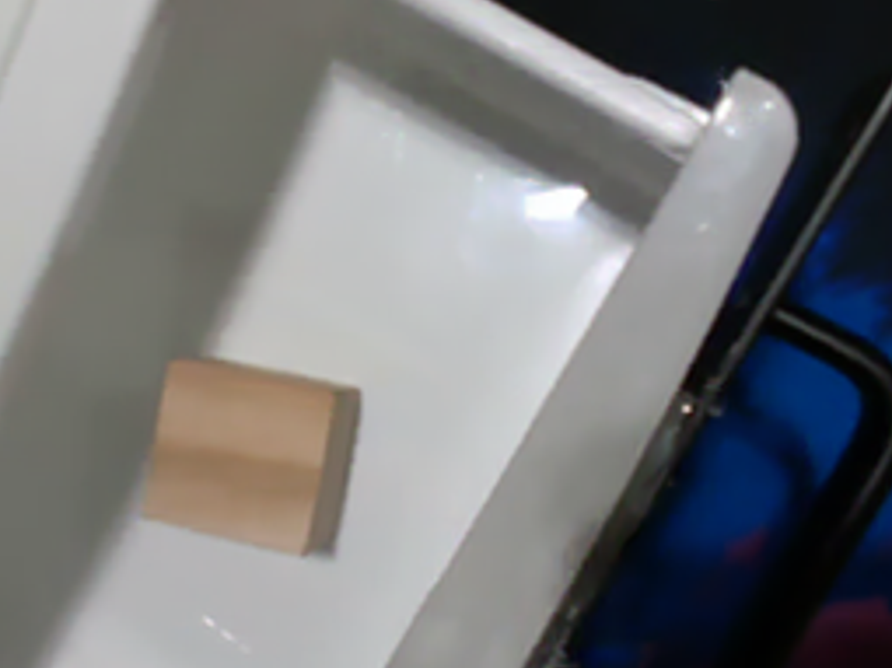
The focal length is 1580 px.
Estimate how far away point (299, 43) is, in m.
0.283
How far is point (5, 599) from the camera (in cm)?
30.2
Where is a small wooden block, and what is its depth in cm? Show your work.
Location: (257, 424)
Endpoints: (154, 436), (343, 474)
Size in the image = √((343 - 154)² + (474 - 436)²) = 193 px
Physical size ≈ 3.4 cm
Distance from the camera = focal length · physical size / size in the image = 1580 · 3.4 / 193 = 27.8 cm
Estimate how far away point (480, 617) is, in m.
0.209
